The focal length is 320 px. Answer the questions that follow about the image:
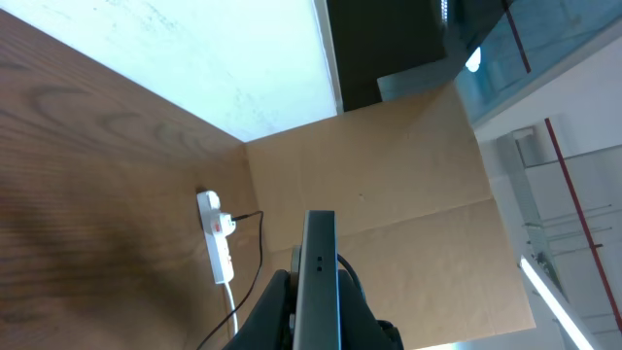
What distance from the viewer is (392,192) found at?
104.0cm

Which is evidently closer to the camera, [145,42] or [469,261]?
[145,42]

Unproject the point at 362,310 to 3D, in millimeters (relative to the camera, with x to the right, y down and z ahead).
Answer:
(11, 30, 69)

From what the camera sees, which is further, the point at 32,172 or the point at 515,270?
the point at 515,270

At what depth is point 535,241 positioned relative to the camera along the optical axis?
9.374 ft

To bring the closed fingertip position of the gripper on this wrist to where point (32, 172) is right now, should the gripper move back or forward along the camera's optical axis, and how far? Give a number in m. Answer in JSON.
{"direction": "forward", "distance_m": 0.255}

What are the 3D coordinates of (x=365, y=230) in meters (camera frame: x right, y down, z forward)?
(0.172, 0.183, 1.041)

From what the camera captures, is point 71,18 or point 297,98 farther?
point 297,98

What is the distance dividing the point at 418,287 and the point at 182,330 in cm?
72.5

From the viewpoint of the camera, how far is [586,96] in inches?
87.51

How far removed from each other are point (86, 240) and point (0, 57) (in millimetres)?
226

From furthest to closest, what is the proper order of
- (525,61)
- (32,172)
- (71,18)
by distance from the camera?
1. (525,61)
2. (71,18)
3. (32,172)

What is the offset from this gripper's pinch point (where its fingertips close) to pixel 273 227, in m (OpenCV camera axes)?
(-0.138, 0.148, 1.000)

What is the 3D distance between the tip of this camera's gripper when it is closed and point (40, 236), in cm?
38.6

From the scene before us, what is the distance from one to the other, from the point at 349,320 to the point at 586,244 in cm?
341.2

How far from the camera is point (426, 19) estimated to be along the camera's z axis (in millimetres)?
892

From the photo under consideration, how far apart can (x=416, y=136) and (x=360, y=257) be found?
0.438 m

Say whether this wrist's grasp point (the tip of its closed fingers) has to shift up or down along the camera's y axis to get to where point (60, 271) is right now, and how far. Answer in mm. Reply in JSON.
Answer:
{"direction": "down", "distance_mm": 75}

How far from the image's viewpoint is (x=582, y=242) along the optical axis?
2586 millimetres

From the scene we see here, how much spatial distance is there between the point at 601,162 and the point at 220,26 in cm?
328.0

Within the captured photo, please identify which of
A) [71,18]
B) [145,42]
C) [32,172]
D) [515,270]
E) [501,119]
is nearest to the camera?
[32,172]

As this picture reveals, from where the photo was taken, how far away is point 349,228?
1.051 meters

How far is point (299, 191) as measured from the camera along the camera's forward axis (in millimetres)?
1096

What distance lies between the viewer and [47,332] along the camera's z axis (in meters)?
0.323

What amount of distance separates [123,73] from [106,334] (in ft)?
1.374

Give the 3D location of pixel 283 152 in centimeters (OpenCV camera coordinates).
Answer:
(-10.8, -8.2, 112.3)

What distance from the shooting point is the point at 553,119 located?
2.656 meters
